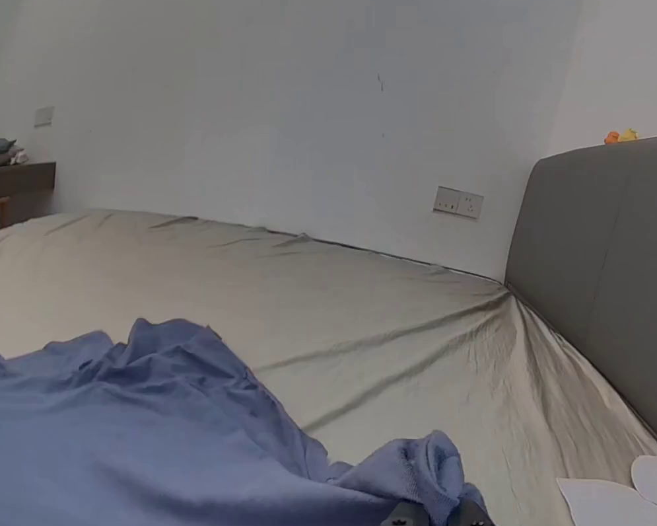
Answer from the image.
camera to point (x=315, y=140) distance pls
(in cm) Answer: The depth is 143.4 cm.
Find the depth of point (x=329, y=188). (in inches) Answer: Estimated at 57.4 in.
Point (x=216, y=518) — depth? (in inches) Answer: It's roughly 8.4 in from the lens.
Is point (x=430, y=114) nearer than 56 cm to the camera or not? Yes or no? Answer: no
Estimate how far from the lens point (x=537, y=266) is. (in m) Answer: It's roughly 0.991 m from the lens.
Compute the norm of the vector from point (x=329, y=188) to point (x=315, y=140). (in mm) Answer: About 198 mm apart.
